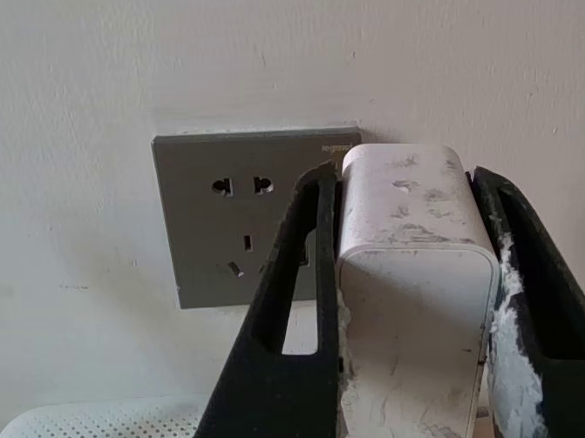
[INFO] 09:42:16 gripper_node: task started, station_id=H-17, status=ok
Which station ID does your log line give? H-17
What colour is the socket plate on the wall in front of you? Dark grey
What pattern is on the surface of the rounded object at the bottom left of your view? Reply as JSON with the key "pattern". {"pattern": "small dots"}
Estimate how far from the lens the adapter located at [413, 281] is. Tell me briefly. 9.2 centimetres.
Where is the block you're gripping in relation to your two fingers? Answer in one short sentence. The block is between your two fingers.
